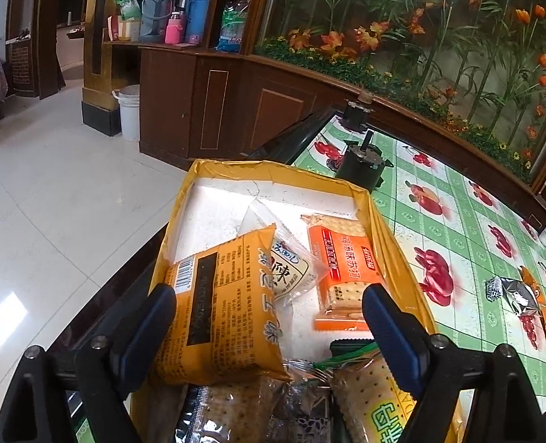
The 3D distance between the black cylinder at pixel (x=358, y=164) and the orange cracker packet at pixel (x=341, y=268) comes to 16 cm.
The straight-line distance between the yellow packet at pixel (x=224, y=311) and the surface at (x=308, y=162) is 29 cm.
Measured point to point, the surface at (x=427, y=115) and the yellow cardboard box at pixel (x=396, y=250) are 121 cm apart.
